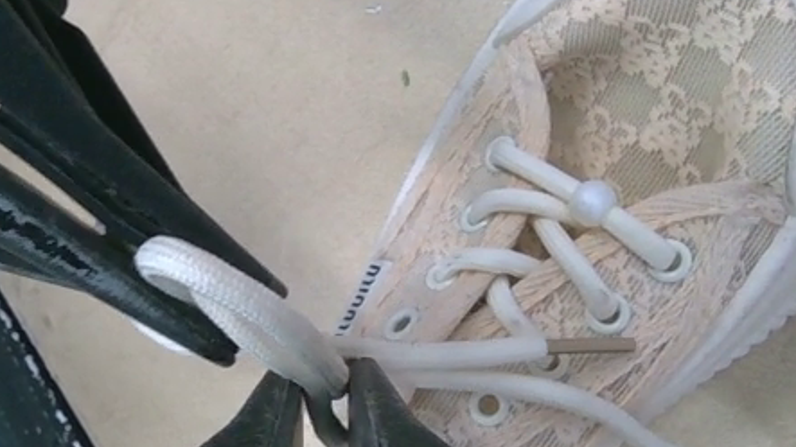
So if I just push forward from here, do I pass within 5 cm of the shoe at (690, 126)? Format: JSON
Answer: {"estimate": false}
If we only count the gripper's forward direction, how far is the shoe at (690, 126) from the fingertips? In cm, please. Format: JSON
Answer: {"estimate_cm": 5.1}
